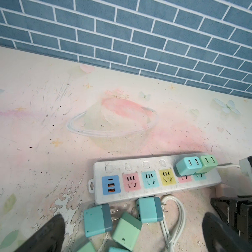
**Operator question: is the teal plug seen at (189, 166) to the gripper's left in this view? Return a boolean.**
false

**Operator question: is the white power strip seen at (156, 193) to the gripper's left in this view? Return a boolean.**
false

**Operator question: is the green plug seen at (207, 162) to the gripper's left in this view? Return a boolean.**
false

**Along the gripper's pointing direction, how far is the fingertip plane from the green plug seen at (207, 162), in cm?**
~19.2 cm

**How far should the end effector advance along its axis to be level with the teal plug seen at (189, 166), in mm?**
~174 mm

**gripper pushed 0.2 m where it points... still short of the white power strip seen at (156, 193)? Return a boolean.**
false

